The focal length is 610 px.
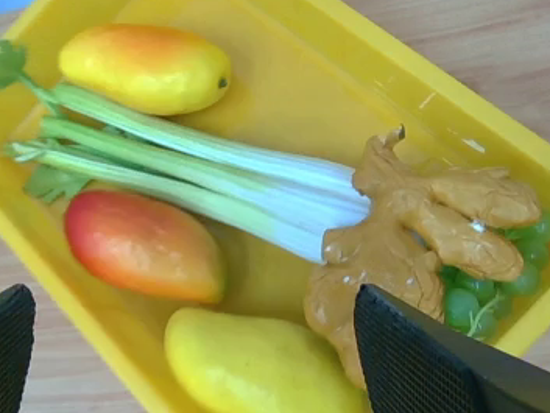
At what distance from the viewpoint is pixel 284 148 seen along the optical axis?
1.346ft

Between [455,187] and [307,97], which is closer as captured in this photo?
[455,187]

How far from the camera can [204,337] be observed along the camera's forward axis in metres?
0.337

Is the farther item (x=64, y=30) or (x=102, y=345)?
(x=64, y=30)

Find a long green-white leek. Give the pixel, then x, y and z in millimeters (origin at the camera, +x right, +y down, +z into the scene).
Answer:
(175,148), at (-66, -38, 395)

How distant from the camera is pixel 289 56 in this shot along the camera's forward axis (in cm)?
42.6

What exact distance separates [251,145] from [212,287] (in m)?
0.107

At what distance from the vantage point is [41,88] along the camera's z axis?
0.433 m

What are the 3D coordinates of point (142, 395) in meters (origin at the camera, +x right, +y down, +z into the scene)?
(-0.073, 0.105, 0.326)

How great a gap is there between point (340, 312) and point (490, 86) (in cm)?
18.2

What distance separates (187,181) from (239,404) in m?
0.144

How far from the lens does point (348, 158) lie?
40.1 centimetres

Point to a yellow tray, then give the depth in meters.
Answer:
[284, 70], 0.424 meters

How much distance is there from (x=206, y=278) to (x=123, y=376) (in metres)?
0.074

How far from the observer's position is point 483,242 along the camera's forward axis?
309mm

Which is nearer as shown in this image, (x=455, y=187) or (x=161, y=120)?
(x=455, y=187)

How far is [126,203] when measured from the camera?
1.223 ft

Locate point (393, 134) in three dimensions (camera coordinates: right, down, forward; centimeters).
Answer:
(6.2, -3.8, 33.5)

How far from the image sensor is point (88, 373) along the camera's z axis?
1.307ft
